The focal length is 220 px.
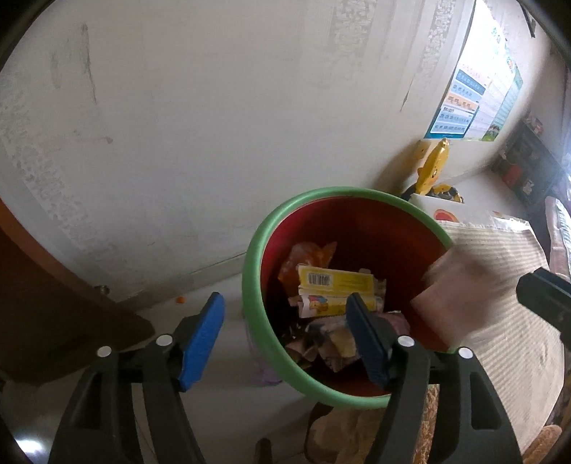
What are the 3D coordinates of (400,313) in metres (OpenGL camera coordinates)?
(0.158, -0.110, -0.261)

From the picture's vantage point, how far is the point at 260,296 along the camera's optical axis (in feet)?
0.536

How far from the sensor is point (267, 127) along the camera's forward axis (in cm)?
34.3

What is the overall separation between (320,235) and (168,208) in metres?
0.281

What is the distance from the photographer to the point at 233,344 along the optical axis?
1.857ft

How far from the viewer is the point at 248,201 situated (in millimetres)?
470

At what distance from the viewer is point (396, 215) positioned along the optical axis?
259 millimetres

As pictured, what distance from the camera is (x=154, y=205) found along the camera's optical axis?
13.86 inches

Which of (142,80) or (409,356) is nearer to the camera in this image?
(409,356)

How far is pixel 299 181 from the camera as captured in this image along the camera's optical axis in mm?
495

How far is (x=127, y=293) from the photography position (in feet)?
1.607

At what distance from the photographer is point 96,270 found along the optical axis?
37.2 centimetres

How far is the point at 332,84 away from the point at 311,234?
0.266m

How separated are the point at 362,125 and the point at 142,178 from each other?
0.445 m

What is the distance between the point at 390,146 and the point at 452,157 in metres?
0.588

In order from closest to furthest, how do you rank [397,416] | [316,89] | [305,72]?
[397,416], [305,72], [316,89]

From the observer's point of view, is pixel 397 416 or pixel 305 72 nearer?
pixel 397 416

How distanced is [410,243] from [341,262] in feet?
0.381

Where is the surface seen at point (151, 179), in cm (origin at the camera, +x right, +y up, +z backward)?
(-21.9, 8.8, -31.0)

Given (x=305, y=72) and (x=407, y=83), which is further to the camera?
(x=407, y=83)

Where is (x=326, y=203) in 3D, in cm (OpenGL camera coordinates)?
(4.8, 3.4, -25.9)

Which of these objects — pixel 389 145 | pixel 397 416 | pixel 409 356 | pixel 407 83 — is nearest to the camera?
pixel 397 416

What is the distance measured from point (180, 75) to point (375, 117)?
15.91 inches
